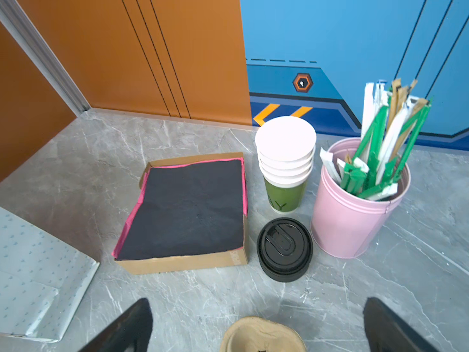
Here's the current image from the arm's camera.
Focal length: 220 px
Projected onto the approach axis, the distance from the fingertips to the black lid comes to 8.2 in.
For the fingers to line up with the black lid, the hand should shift 1.6 in to the right.
